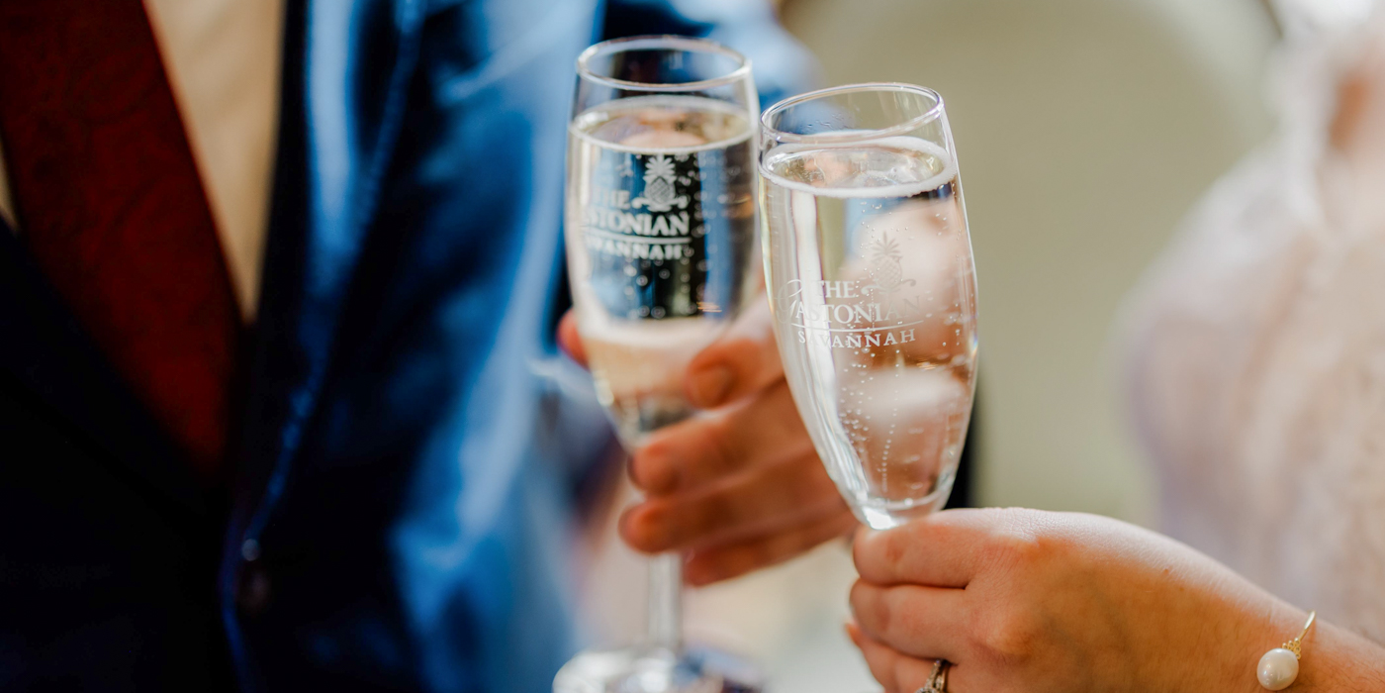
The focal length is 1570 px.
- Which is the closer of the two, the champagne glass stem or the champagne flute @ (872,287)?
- The champagne flute.
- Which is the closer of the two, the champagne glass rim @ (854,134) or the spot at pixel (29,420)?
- The champagne glass rim @ (854,134).
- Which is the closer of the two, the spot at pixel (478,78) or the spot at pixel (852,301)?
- The spot at pixel (852,301).
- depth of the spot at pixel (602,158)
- About 0.474 metres.
